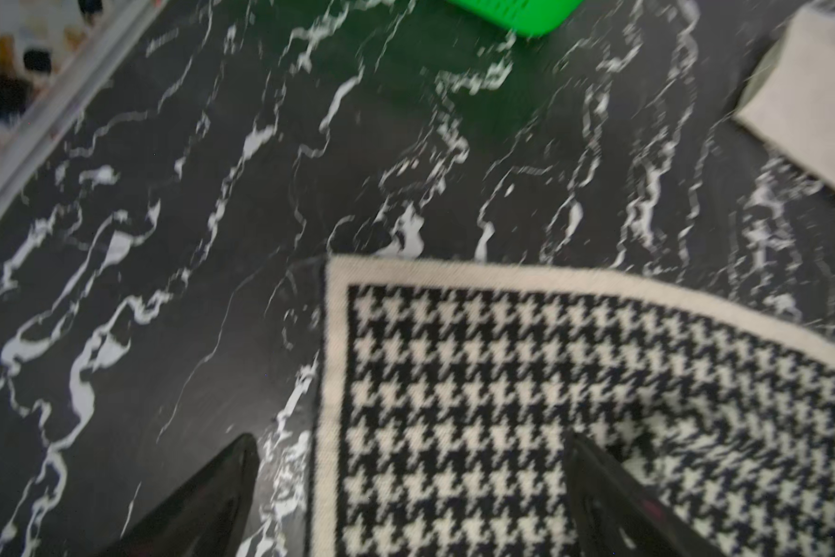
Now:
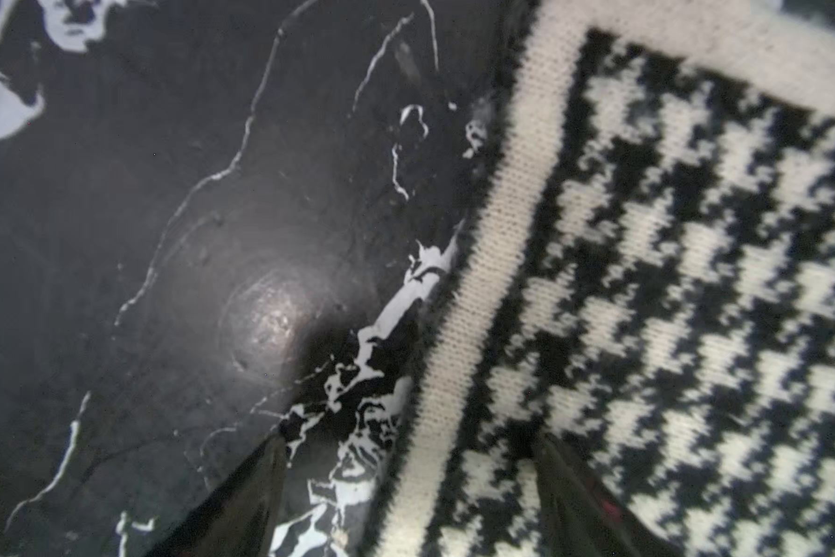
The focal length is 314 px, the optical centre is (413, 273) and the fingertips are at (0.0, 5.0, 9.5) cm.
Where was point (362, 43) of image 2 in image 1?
[266, 292]
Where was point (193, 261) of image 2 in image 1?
[196, 399]
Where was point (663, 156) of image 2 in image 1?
[390, 320]
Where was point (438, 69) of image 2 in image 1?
[297, 296]
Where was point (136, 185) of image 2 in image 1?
[170, 370]
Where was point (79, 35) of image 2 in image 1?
[148, 315]
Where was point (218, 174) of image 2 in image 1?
[208, 357]
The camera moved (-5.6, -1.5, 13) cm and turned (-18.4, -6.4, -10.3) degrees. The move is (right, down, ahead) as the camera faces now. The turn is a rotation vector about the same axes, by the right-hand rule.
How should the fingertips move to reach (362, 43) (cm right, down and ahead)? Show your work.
In image 1: (266, 292)
Lens distortion: small, but non-square pixels can throw off triangulation
Estimated depth ≈ 7.7 cm
Right of the camera ≈ -1.3 cm
Down from the camera ≈ -5.3 cm
Offset = (right, down, depth) - fingertips = (-1.3, -5.3, 7.7) - (0.0, 5.0, 9.5) = (-1.3, -10.3, -1.8) cm
Between the fingers? no
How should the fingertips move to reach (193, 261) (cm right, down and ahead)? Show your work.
In image 1: (196, 399)
Lens distortion: small
Corrected for the turn = (196, 399) rotated by (18.4, 6.4, 10.3) degrees = (246, 256)
Disparity in x = 246 - 193 = 53 px
Pixels from centre = 246 - 413 = -167 px
Depth = (focal length × move right - pixels from centre × move ahead) / disparity = (314 × (-5.6) - (-167) × 13) / 53 = (-1758.4 - (-2171)) / 53 = 412.6 / 53 = 7.8 cm
Right of the camera = (x - centre x) × depth / focal length = (193 - 413) × 7.8 / 314 = -5.5 cm
Down from the camera = (y - centre y) × depth / focal length = (261 - 273) × 7.8 / 314 = -0.3 cm
Offset = (right, down, depth) - fingertips = (-5.5, -0.3, 7.8) - (0.0, 5.0, 9.5) = (-5.5, -5.3, -1.7) cm
Between the fingers? no
